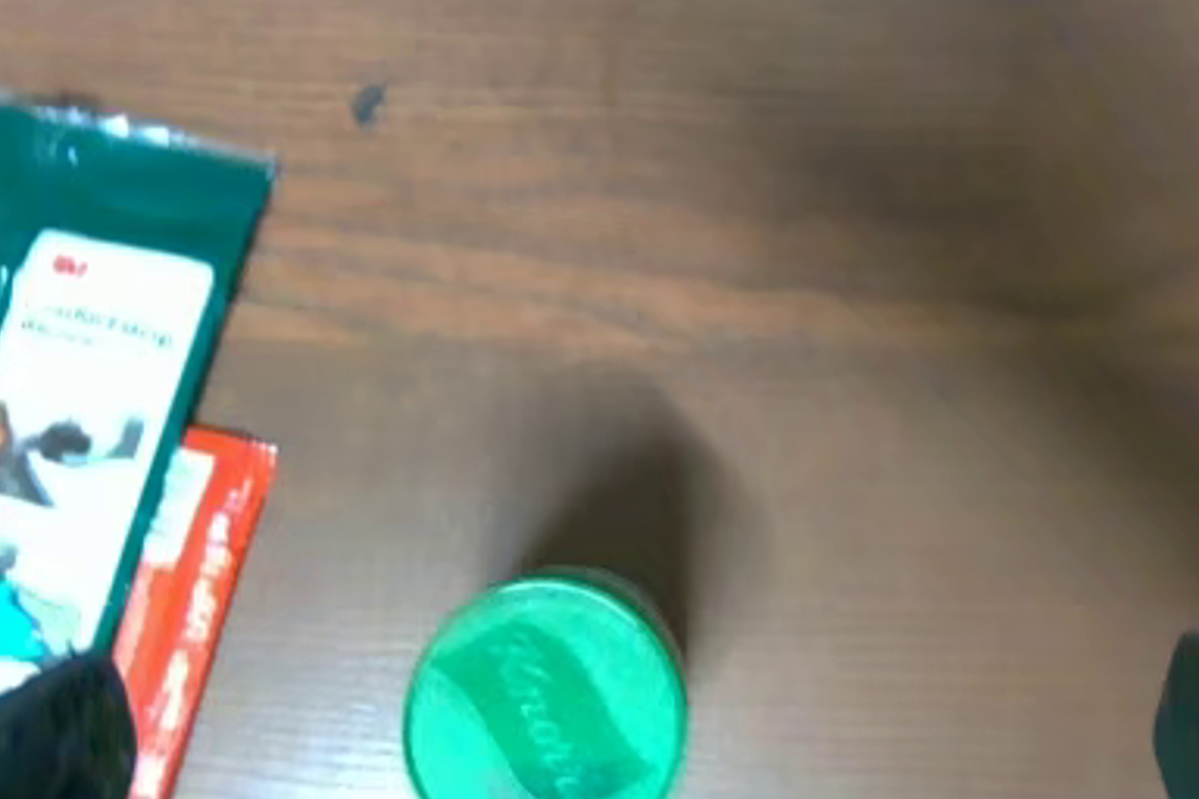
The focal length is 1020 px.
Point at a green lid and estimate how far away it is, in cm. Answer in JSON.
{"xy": [544, 731], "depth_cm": 22.3}
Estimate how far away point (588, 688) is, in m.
0.22
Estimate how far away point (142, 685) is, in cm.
30.8
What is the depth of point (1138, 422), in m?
0.32
